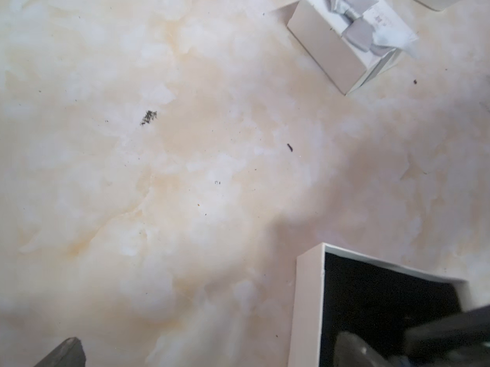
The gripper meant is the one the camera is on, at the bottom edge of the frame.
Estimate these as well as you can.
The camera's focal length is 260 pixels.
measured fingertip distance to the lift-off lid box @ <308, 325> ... 59 millimeters
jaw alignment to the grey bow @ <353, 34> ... 109 millimeters right, then 106 millimeters up
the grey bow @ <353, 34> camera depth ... 196 millimeters
